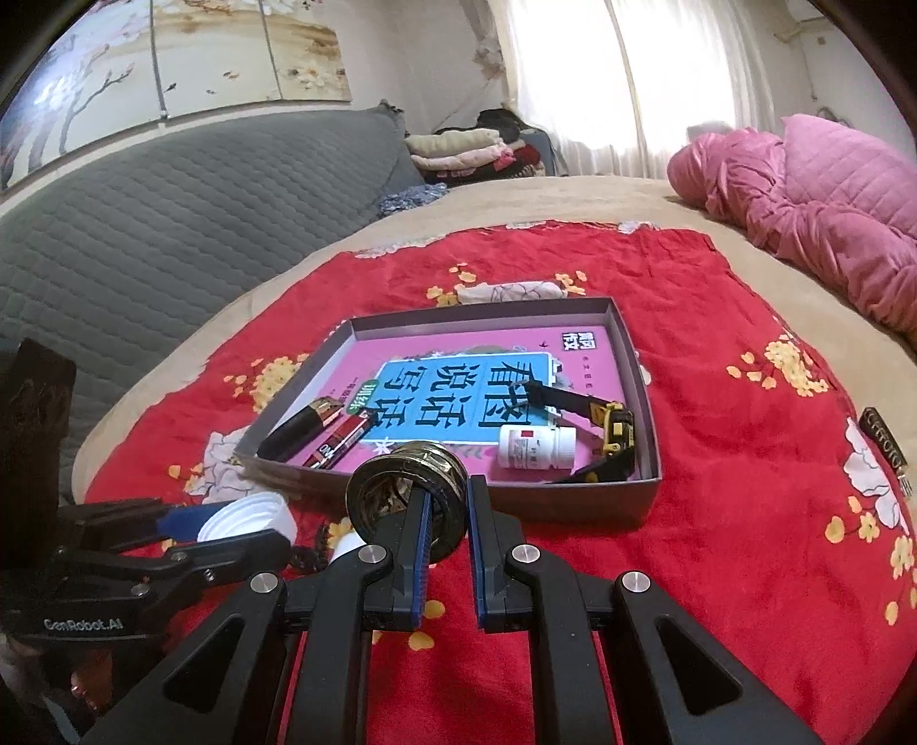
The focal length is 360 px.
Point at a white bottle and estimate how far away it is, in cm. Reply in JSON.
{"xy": [533, 449], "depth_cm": 20.0}
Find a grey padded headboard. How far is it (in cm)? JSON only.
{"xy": [243, 195], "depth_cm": 76.8}
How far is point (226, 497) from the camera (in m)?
0.24
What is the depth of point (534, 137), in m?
2.04
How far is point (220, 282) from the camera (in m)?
0.73
